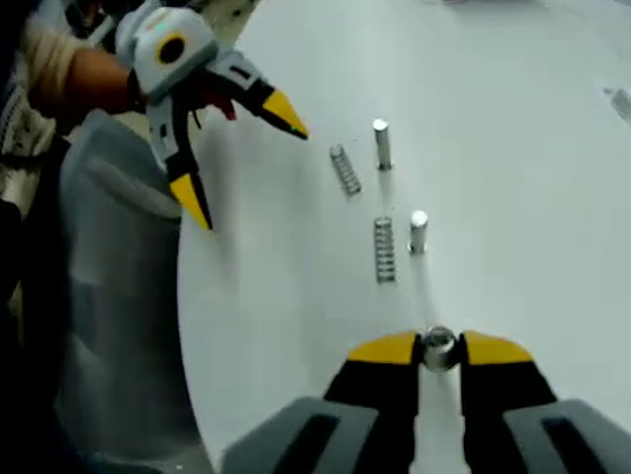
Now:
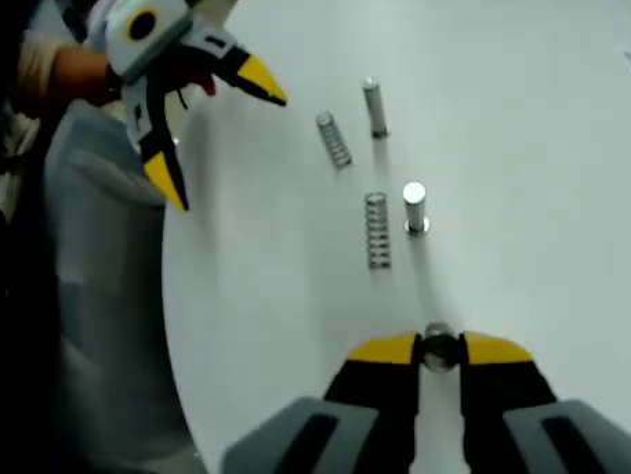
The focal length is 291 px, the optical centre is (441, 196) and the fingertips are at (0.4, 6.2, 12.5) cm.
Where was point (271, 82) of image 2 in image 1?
[294, 117]
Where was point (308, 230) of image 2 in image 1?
[322, 247]
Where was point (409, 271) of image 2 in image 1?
[411, 284]
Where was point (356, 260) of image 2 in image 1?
[364, 274]
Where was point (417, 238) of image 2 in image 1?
[418, 257]
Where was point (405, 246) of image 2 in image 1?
[407, 263]
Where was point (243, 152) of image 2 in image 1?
[260, 175]
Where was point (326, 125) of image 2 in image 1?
[338, 156]
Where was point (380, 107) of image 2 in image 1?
[387, 144]
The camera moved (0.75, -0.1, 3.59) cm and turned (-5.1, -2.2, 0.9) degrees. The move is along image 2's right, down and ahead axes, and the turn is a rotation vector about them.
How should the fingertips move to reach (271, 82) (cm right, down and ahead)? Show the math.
Match in image 1: (294, 117)
Lens distortion: too large to triangulate
Depth by eye ≈ 16.7 cm
Right of the camera ≈ -11.9 cm
Down from the camera ≈ -8.0 cm
Offset = (right, down, depth) - fingertips = (-11.9, -8.0, 16.7) - (0.4, 6.2, 12.5) = (-12.3, -14.2, 4.2) cm
Would closing now pinch that exact spot? no
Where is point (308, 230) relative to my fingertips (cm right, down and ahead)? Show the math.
Match in image 1: (322, 247)
Lens distortion: small
Corrected for the turn = (322, 247) rotated by (5.1, 2.2, -0.9) degrees = (337, 222)
Disparity in x = 337 - 308 = 29 px
Pixels from centre = 337 - 441 = -104 px
Depth = (focal length · move right - pixels from centre · move ahead) / disparity = (291 · 0.75 - (-104) · 3.59) / 29 = (218.25 - (-373.36)) / 29 = 591.61 / 29 = 20.4 cm
Right of the camera ≈ -10.1 cm
Down from the camera ≈ 2.5 cm
Offset = (right, down, depth) - fingertips = (-10.1, 2.5, 20.4) - (0.4, 6.2, 12.5) = (-10.5, -3.7, 7.9) cm
Would closing now pinch that exact spot? no
